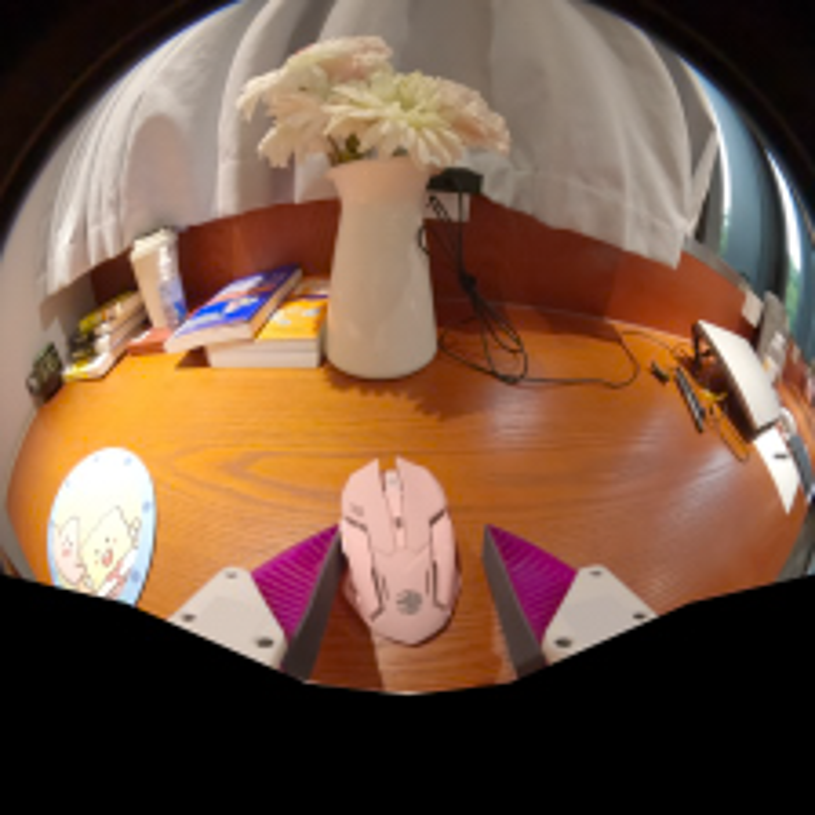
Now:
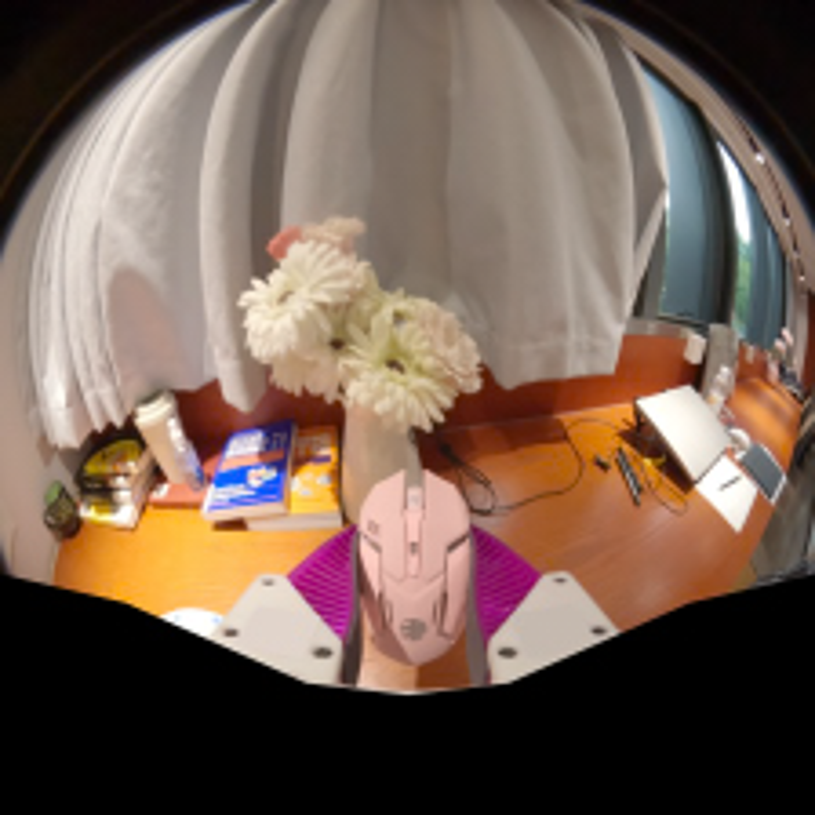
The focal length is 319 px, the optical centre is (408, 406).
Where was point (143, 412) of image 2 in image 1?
[139, 245]
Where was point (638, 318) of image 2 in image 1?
[700, 242]
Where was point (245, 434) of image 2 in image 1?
[244, 280]
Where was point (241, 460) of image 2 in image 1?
[228, 296]
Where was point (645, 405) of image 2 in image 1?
[708, 329]
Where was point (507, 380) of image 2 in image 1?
[552, 218]
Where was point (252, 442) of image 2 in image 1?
[248, 283]
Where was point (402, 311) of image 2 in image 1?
[414, 79]
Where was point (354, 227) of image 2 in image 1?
[377, 43]
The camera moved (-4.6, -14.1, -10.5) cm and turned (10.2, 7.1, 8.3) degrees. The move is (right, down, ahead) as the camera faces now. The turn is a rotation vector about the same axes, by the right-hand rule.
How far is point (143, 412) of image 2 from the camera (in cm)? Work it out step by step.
Same point in image 1: (139, 245)
Lens distortion: too large to triangulate
Depth ≈ 37.4 cm
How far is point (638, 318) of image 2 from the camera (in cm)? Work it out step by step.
Same point in image 1: (700, 242)
Lens distortion: too large to triangulate
Depth ≈ 61.2 cm
